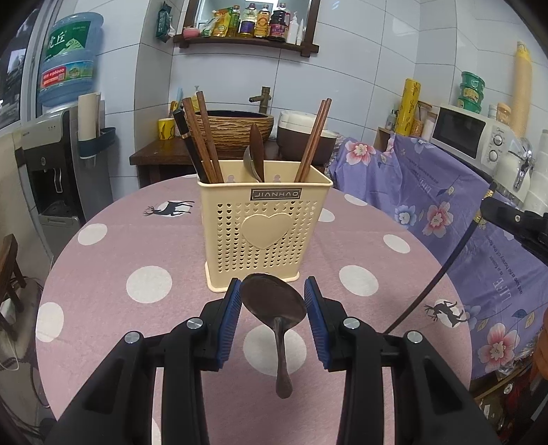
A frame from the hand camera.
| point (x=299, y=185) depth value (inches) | 8 |
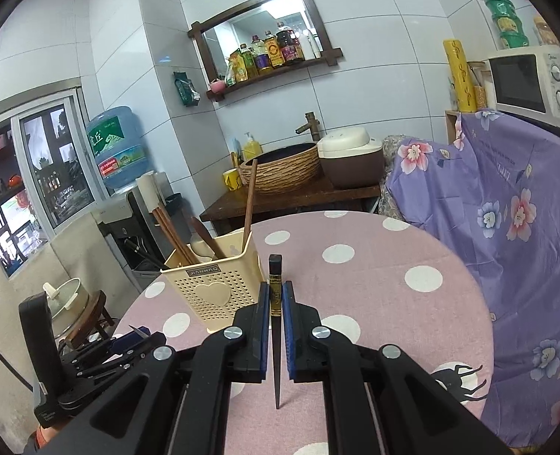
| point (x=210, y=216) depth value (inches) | 40 |
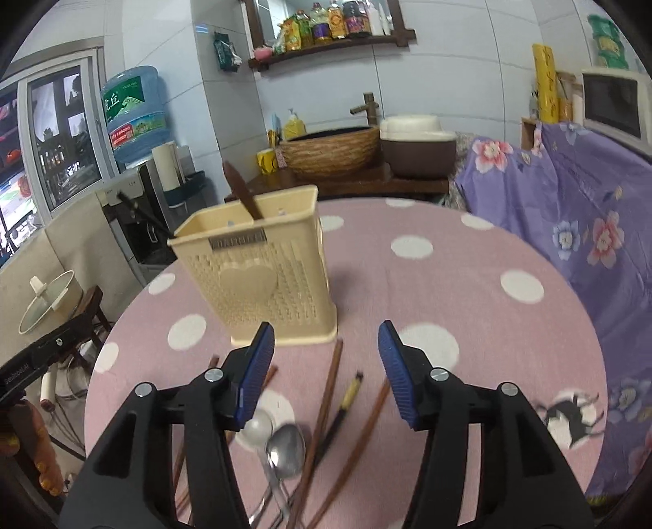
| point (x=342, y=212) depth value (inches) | 22 |
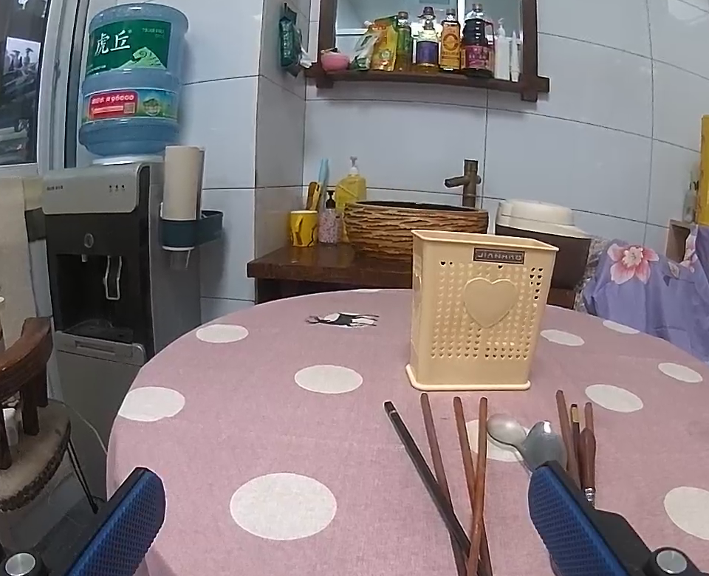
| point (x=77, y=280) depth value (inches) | 39 |
